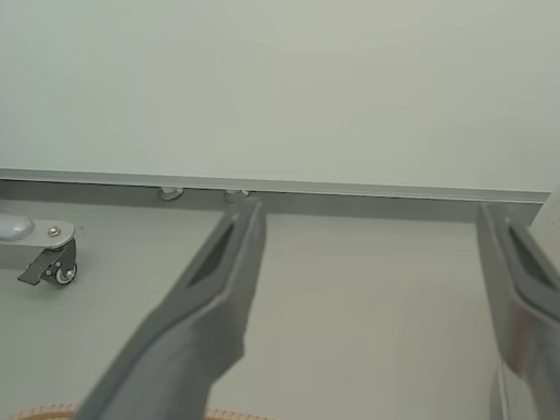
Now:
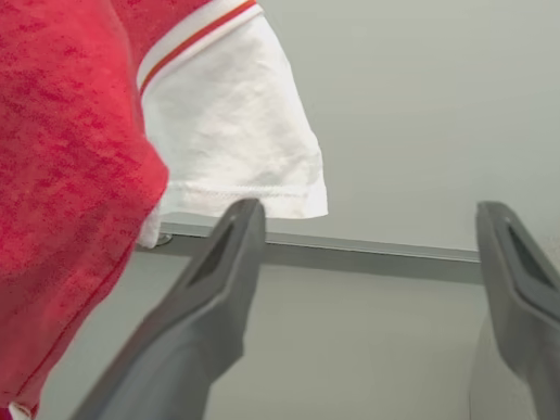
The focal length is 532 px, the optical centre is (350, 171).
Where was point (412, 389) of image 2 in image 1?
[440, 336]
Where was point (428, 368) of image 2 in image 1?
[455, 314]
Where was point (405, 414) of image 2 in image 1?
[433, 362]
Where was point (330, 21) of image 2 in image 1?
out of view
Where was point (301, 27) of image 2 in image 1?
out of view
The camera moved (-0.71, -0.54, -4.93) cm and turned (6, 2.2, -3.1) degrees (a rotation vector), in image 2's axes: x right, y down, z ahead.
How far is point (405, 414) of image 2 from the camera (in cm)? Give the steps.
Match in image 1: (433, 362)
Lens distortion: small
With the camera's turn undone = (433, 362) rotated by (-6, -2.2, 3.1) degrees = (403, 430)
Parallax in y = 430 - 414 = 16 px
Pixels from centre = 430 - 171 = 259 px
Depth = (focal length * move down - pixels from centre * move ahead) / parallax = (532 * (-0.54) - 259 * (-4.93)) / 16 = (-287.28 - (-1276.87)) / 16 = 989.59 / 16 = 61.8 cm
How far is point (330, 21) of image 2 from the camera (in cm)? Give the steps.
Match in image 1: out of view, so can't triangulate
Depth: about 63.0 cm
